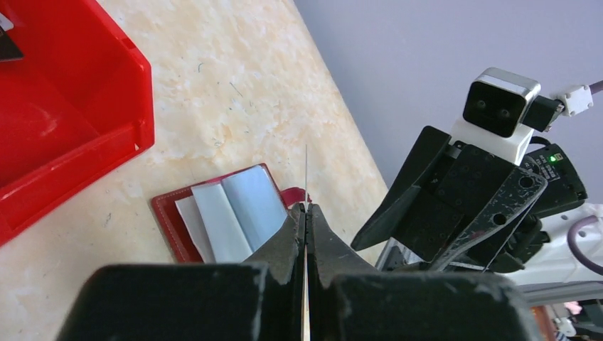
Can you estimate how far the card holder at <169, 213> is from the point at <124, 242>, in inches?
1.6
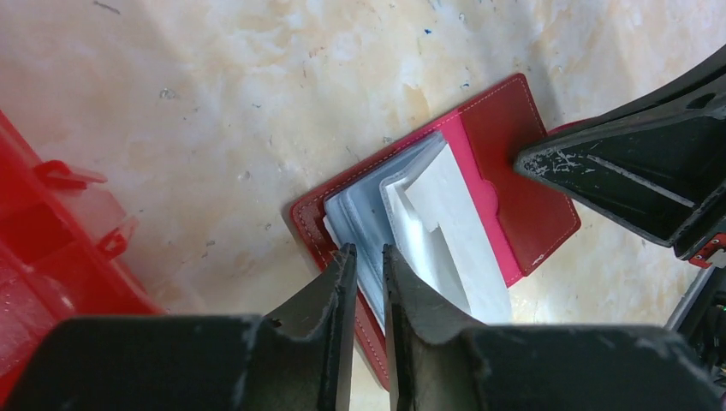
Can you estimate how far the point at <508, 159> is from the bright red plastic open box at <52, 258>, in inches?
8.1
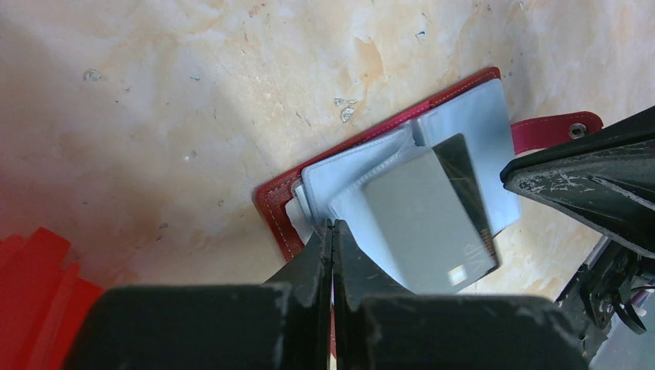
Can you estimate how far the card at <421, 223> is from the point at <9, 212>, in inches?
6.1
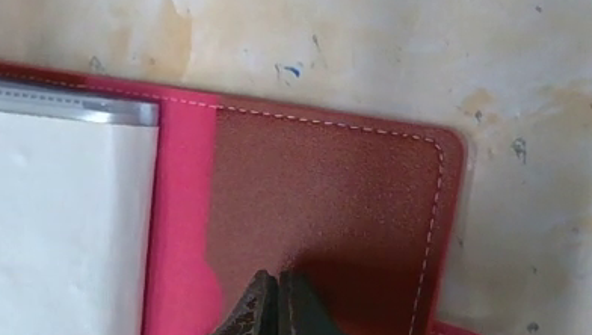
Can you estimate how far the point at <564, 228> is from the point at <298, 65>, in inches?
2.7
